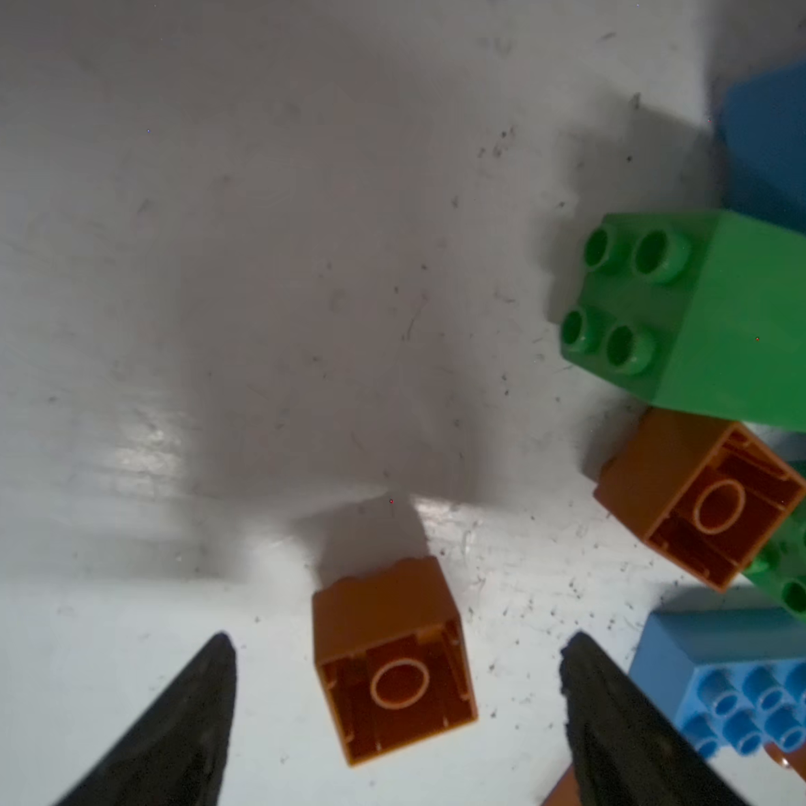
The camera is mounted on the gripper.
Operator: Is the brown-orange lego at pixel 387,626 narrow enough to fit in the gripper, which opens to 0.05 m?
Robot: Yes
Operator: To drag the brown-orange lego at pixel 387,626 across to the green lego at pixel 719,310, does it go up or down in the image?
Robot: Up
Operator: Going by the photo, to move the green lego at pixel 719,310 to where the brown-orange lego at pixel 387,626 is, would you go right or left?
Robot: Left
